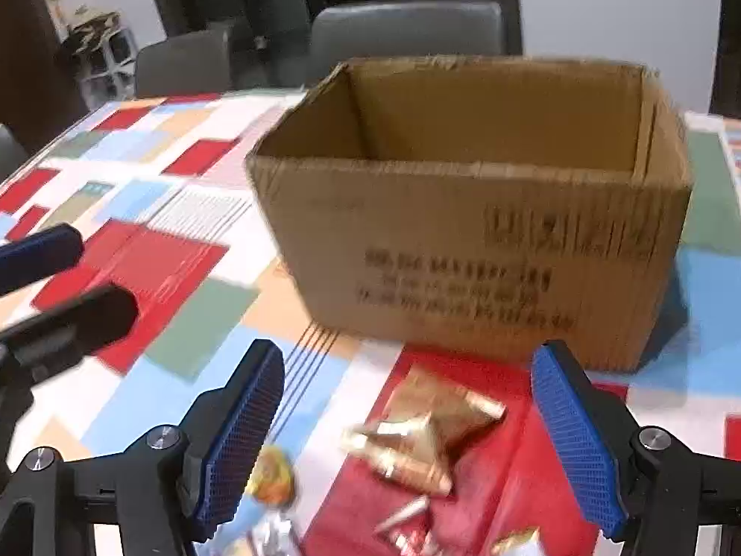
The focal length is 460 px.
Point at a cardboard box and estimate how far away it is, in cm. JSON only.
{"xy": [490, 207], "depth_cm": 20.6}
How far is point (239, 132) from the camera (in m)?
0.66
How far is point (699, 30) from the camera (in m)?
1.02
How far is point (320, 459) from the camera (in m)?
0.26
